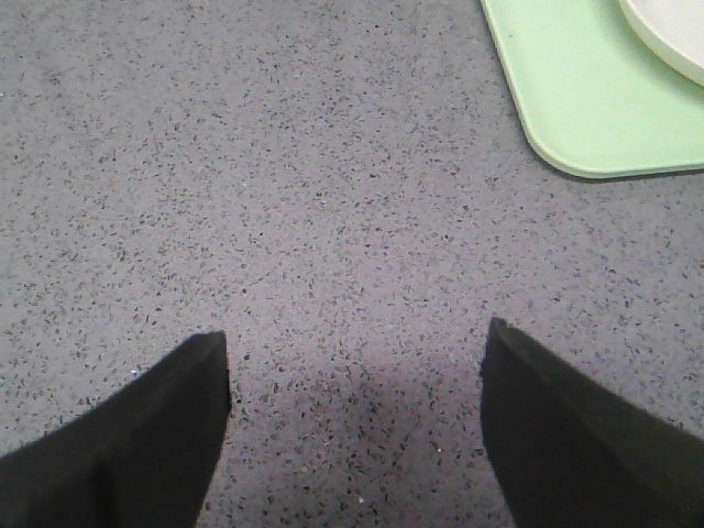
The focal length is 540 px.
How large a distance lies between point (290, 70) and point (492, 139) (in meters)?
0.13

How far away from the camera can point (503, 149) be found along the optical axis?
0.30 meters

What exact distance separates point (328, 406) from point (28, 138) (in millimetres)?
228

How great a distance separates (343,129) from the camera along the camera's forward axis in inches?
12.22

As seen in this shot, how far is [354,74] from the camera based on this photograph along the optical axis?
1.088ft

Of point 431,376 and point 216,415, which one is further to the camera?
point 431,376

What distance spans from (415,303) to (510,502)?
0.16 m

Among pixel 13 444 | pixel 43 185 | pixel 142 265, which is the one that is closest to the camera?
pixel 13 444

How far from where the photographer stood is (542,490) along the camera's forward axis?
8.7 cm

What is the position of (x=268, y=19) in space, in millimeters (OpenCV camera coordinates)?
(-55, -144, 355)

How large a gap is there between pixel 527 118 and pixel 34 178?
0.888 feet

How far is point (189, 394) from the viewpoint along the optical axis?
0.09m

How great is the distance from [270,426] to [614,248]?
0.19 m

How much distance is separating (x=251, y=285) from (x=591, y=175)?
18.6 centimetres

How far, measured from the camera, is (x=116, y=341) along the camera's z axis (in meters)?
0.25

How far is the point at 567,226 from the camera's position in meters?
0.28

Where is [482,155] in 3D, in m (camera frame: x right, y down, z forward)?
(0.072, -0.047, 0.302)

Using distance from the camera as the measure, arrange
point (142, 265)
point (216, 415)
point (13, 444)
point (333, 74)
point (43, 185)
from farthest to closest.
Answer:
1. point (333, 74)
2. point (43, 185)
3. point (142, 265)
4. point (13, 444)
5. point (216, 415)

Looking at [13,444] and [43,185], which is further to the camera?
[43,185]

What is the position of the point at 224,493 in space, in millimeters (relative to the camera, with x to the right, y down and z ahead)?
(-52, 103, 220)

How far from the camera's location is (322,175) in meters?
0.29

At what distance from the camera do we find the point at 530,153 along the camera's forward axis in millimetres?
302

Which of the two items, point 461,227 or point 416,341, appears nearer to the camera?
point 416,341
